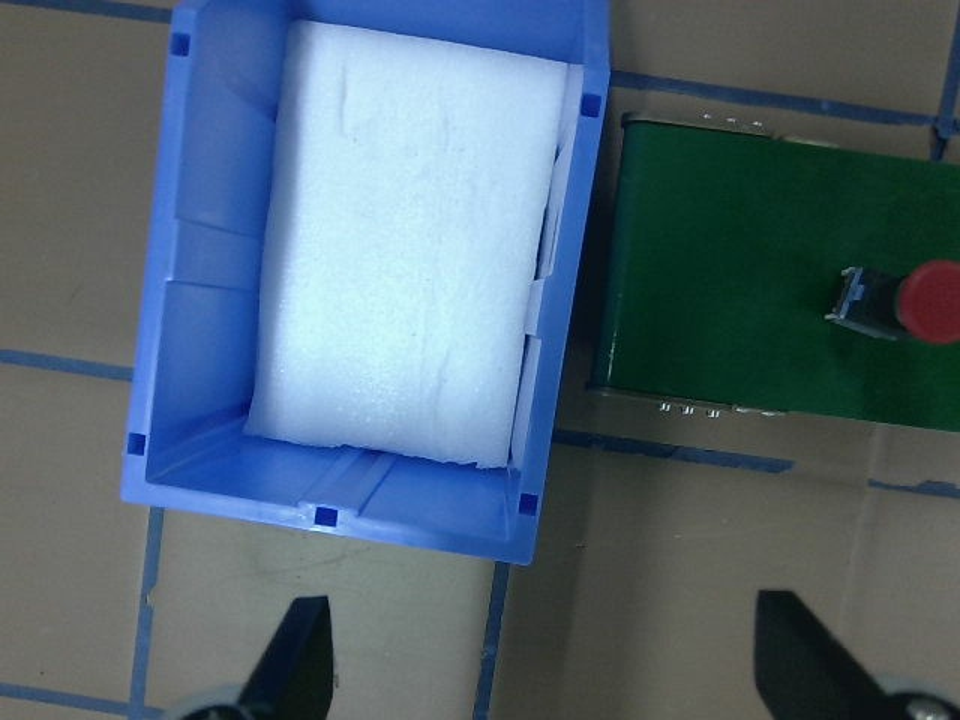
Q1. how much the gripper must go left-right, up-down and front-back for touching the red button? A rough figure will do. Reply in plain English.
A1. 19 centimeters right, 7 centimeters up and 17 centimeters forward, gripper frame.

